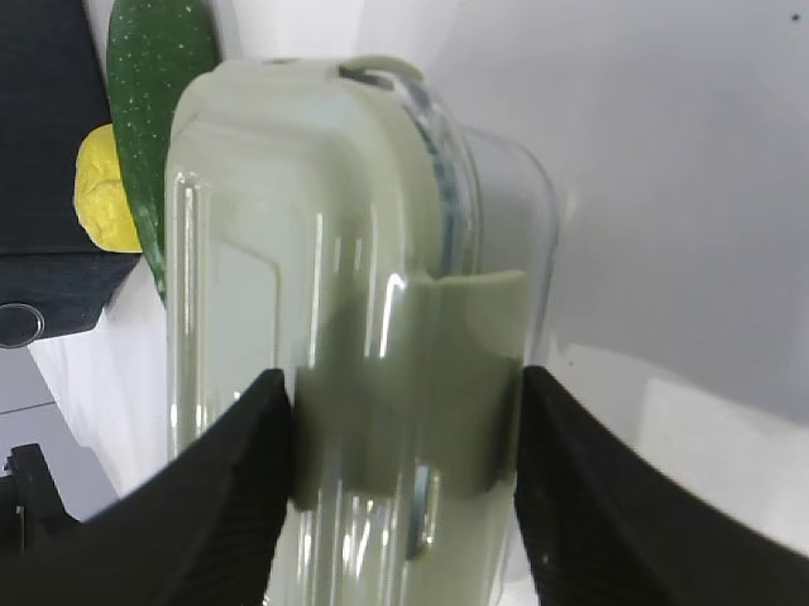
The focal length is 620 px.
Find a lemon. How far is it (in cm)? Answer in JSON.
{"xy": [108, 190], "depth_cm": 26.7}
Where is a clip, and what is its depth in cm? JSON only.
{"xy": [411, 380], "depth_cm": 9.1}
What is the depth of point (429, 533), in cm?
9.6
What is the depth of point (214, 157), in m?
0.12
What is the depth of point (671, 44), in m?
0.12
